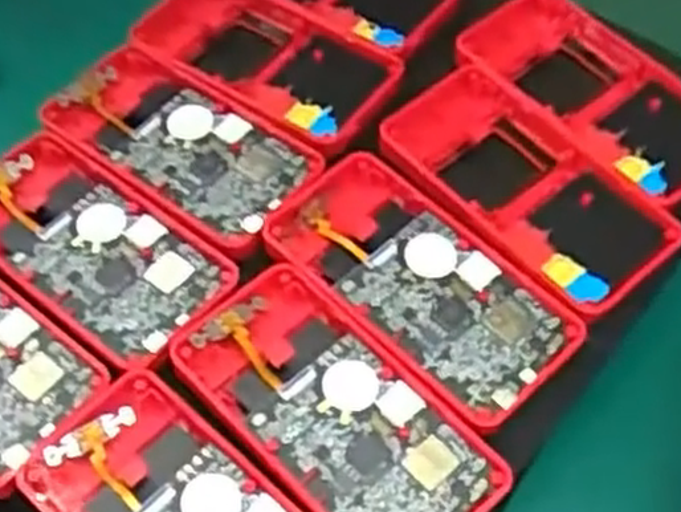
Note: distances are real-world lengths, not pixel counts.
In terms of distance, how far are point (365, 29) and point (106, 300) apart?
18.6cm

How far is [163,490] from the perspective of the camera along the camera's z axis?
325 mm

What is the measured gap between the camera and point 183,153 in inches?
16.43

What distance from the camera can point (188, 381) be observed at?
34.7 centimetres

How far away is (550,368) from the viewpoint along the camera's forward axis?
1.191ft

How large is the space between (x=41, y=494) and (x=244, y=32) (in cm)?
24.5

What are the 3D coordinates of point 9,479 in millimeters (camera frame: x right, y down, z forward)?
(-113, 76, 324)

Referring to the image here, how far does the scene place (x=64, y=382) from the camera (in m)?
0.35

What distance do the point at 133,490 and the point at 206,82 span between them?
0.19m

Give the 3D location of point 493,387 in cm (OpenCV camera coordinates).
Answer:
(5.6, 4.9, 35.8)

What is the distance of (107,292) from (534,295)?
165 mm

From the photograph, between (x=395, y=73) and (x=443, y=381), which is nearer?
(x=443, y=381)

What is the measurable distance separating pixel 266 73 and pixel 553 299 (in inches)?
6.70

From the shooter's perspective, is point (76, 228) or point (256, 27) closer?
point (76, 228)

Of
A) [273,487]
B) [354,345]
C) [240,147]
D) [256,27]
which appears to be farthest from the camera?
[256,27]

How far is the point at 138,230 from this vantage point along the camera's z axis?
1.289 ft

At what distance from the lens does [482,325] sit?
0.37 metres

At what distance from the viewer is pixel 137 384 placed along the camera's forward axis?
345 mm

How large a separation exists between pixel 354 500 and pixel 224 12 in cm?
25.8

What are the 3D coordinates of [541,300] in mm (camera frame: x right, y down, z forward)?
(76, 17, 374)

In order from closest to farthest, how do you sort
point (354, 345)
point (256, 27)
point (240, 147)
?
point (354, 345) → point (240, 147) → point (256, 27)

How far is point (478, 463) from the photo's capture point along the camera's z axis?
338 millimetres
